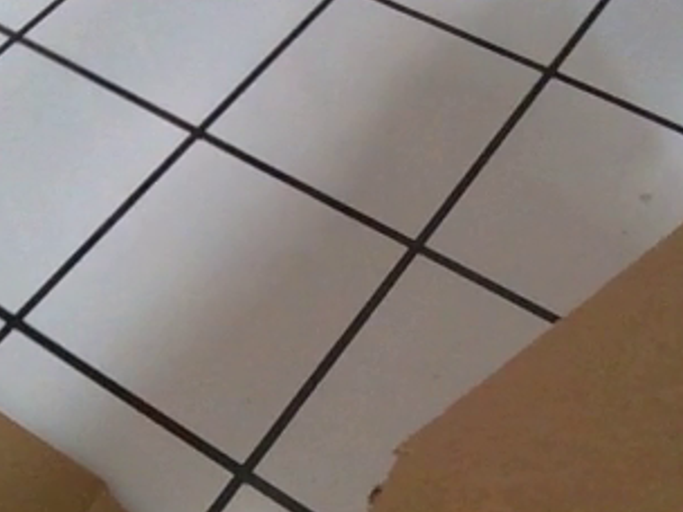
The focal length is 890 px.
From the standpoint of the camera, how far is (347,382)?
11.31 inches

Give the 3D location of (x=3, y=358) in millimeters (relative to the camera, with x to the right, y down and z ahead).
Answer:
(-113, 35, 301)

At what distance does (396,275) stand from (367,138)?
0.206 feet

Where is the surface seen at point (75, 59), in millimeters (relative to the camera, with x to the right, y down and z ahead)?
(-109, -81, 378)

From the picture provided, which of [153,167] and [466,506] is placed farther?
[153,167]

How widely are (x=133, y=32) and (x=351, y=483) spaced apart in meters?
0.219

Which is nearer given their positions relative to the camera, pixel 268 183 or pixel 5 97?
pixel 268 183

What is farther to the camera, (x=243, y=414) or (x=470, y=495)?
(x=243, y=414)

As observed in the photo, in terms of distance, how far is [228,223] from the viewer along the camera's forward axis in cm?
32.6

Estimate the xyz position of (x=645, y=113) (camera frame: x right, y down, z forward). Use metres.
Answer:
(0.118, -0.055, 0.342)

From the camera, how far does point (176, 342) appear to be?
30.0 cm

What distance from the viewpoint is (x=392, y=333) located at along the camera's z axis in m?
0.296

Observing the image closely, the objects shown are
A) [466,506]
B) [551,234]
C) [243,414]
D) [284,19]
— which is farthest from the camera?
[284,19]

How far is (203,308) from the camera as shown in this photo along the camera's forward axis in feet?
1.006

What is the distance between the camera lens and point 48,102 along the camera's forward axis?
1.199ft

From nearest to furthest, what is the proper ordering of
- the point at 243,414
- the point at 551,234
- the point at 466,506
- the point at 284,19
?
1. the point at 466,506
2. the point at 243,414
3. the point at 551,234
4. the point at 284,19

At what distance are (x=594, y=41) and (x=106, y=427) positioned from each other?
242 mm

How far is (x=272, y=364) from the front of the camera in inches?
11.52

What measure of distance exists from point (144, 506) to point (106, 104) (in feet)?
0.553

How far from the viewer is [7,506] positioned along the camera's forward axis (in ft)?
0.885

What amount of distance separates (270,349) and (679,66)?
20.0 cm

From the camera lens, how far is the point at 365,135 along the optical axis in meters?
0.345

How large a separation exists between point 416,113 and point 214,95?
81 millimetres
